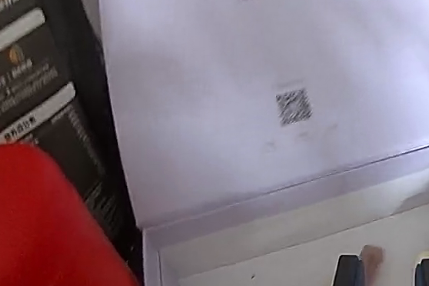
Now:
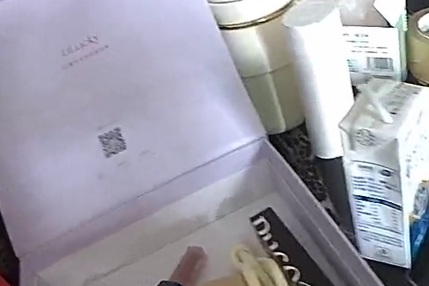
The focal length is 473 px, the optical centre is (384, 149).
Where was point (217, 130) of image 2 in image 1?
[423, 114]
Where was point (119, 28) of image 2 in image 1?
out of view
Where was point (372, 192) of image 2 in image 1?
out of view
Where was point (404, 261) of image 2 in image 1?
out of view
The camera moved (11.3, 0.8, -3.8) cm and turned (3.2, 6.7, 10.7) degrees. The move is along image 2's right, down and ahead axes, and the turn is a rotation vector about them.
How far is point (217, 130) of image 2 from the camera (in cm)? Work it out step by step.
Same point in image 1: (423, 114)
Lens distortion: too large to triangulate
Depth by eye ≈ 33.8 cm
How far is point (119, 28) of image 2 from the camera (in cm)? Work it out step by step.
Same point in image 1: out of view, so can't triangulate
Depth by eye ≈ 33.0 cm
